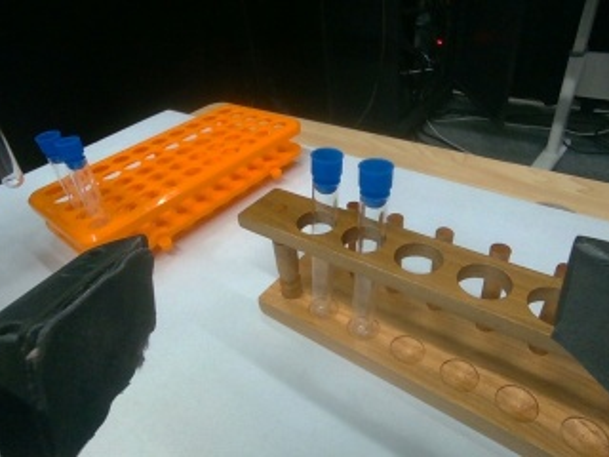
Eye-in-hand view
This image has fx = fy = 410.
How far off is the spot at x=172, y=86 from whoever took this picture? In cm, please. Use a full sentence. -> The image puts the spot at x=172, y=86 at a depth of 141.3 cm.
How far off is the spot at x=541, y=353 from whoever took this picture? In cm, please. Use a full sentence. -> The image puts the spot at x=541, y=353 at a depth of 22.2 cm.
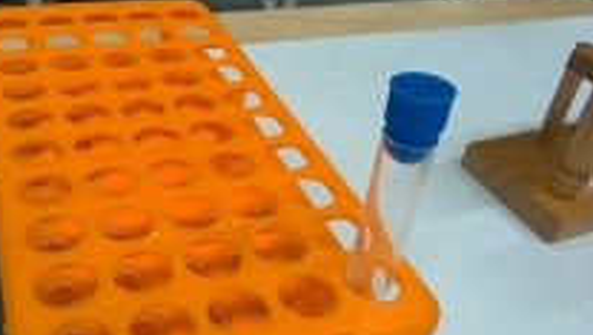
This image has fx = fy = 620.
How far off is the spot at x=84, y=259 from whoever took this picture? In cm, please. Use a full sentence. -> The image puts the spot at x=84, y=259 at a depth of 18.2 cm.
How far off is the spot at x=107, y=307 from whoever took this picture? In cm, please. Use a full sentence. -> The image puts the spot at x=107, y=307 at a depth of 16.8 cm.
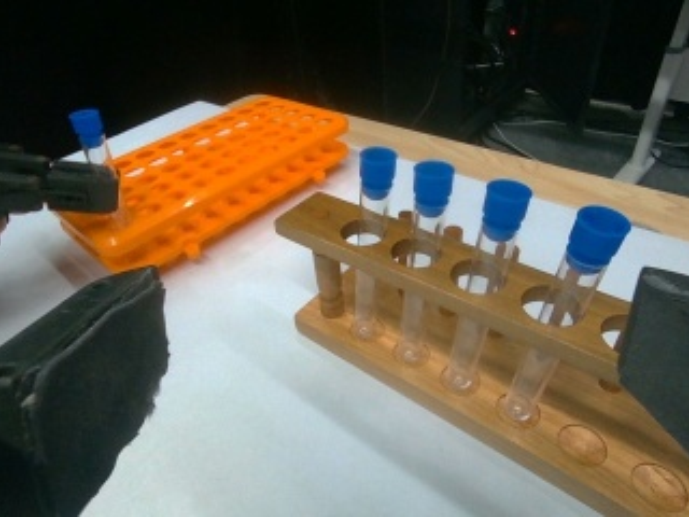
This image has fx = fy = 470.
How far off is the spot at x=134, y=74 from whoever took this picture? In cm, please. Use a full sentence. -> The image puts the spot at x=134, y=74 at a depth of 120.1 cm.
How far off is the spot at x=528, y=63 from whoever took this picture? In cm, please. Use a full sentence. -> The image puts the spot at x=528, y=63 at a depth of 194.4 cm.
